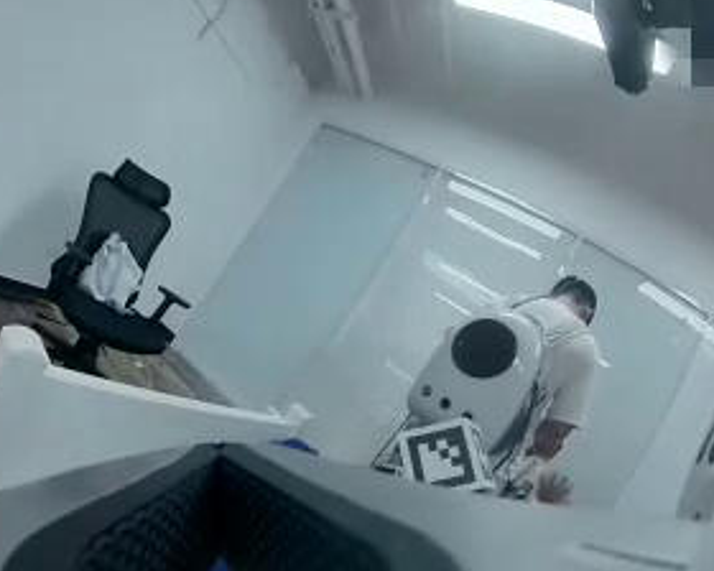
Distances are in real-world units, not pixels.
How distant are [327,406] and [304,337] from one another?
0.545m

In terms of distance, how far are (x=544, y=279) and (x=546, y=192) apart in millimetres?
651

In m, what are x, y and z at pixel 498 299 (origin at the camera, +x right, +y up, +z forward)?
(1.004, -0.103, 2.850)

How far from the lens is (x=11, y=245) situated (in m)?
1.549

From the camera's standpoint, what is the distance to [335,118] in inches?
130.73

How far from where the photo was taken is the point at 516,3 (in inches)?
73.09

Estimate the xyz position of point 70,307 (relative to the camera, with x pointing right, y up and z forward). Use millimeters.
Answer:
(-1125, -108, 1246)

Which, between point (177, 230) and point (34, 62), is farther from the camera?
point (177, 230)

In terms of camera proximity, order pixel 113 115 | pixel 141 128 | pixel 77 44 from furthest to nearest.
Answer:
pixel 141 128
pixel 113 115
pixel 77 44

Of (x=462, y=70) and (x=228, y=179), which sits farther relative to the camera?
(x=462, y=70)

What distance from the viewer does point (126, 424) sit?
0.773 feet

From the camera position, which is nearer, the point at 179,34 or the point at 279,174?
the point at 179,34

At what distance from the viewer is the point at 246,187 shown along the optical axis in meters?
3.106

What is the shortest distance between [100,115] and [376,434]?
9.083 ft

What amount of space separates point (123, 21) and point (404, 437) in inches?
91.17

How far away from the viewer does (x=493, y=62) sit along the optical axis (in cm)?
311.4

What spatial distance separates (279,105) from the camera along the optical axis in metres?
3.069

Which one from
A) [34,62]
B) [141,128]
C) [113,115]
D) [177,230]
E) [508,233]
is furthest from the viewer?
[508,233]

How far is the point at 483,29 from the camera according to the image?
2.899 m

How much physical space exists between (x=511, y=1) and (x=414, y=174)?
1.476 m

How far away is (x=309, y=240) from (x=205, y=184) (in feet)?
3.146

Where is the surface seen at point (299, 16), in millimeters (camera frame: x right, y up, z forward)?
(-333, 2211, 2764)

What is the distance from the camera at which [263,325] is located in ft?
9.935
